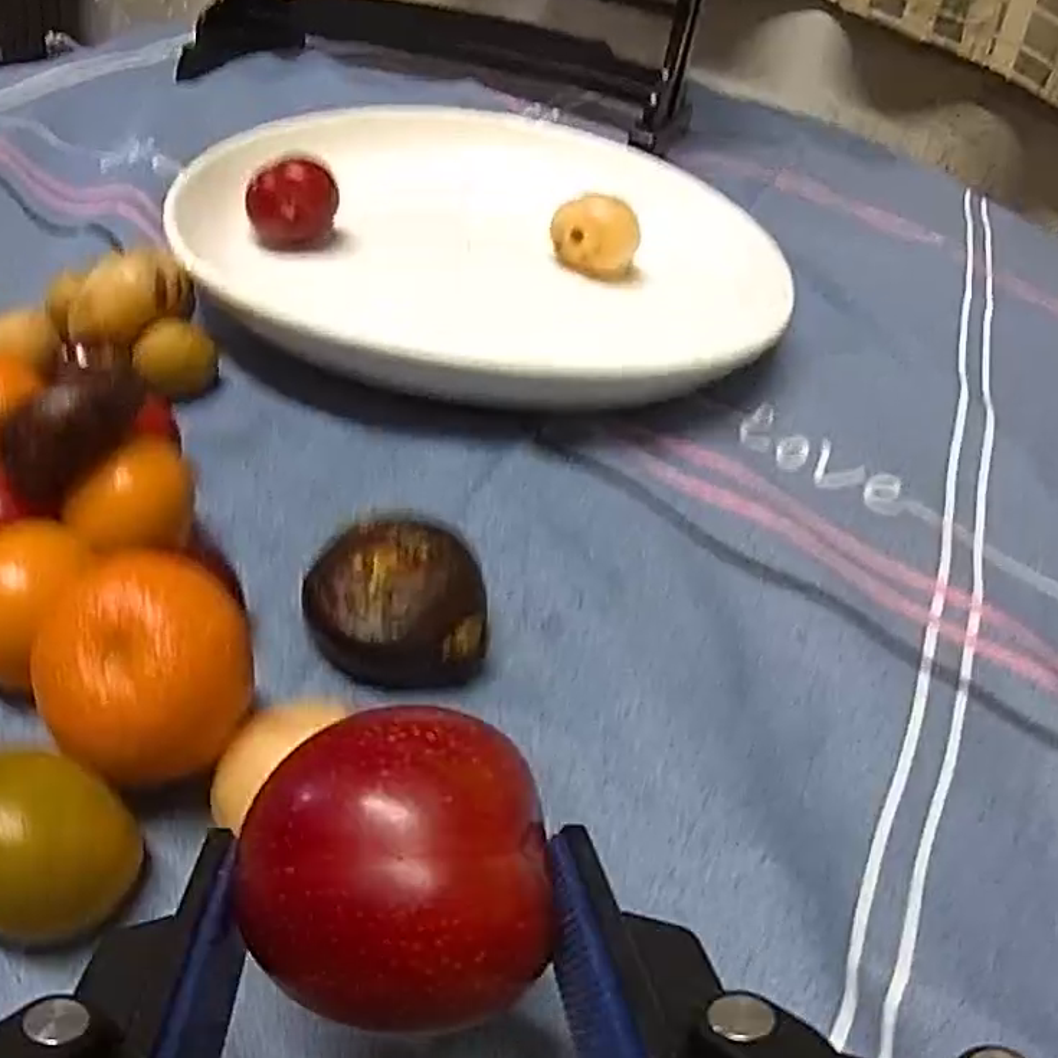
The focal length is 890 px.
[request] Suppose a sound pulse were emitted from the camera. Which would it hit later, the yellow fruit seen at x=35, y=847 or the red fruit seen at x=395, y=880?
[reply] The yellow fruit.
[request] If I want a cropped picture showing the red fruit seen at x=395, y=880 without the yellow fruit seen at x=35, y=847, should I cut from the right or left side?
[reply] Left.
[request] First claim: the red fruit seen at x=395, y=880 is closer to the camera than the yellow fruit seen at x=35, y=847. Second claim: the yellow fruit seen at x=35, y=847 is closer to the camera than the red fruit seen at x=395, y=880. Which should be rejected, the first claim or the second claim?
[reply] The second claim.
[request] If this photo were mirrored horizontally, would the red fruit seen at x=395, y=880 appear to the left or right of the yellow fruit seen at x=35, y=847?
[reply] Left.
